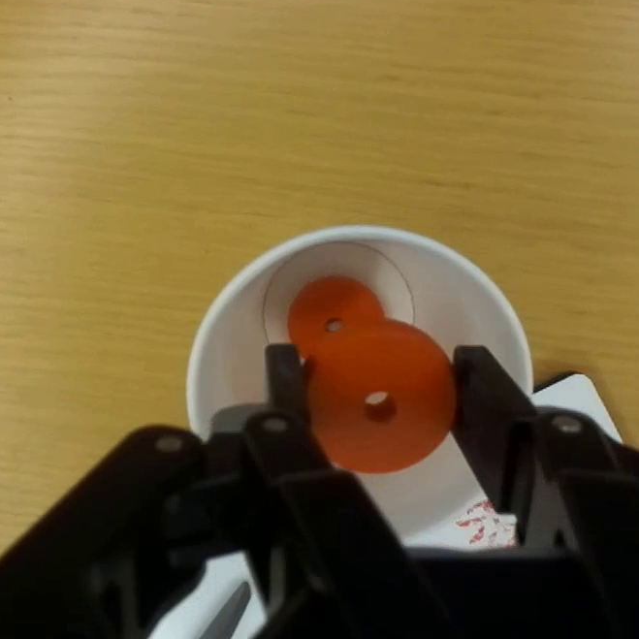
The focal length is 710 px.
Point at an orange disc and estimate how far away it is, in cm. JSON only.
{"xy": [378, 366], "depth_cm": 16.5}
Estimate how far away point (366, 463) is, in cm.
16.7
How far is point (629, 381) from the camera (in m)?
0.29
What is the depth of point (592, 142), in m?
0.27
